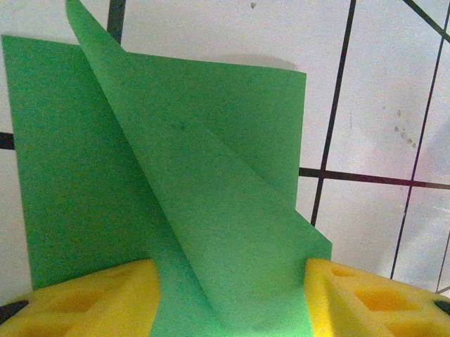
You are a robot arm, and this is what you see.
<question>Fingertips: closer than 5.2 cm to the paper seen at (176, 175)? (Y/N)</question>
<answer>Y</answer>
